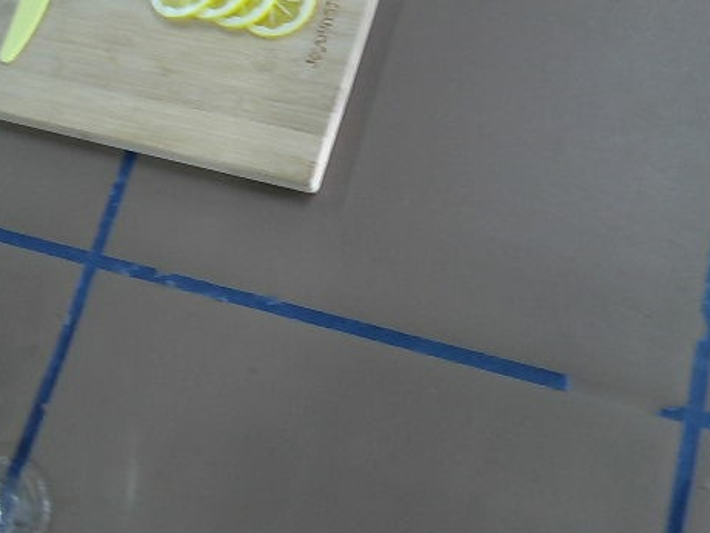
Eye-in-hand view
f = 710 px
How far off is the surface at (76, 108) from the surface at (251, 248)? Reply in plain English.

The segment joining the surface at (251, 248) and the surface at (76, 108) has a length of 169mm.

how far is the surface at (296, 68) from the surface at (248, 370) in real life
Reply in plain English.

The surface at (248, 370) and the surface at (296, 68) are 210mm apart.

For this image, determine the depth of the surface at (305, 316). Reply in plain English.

The camera sees the surface at (305, 316) at a depth of 463mm.

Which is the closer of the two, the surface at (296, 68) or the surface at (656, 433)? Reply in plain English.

Of the surface at (656, 433) and the surface at (296, 68), the one nearer the lens is the surface at (656, 433).

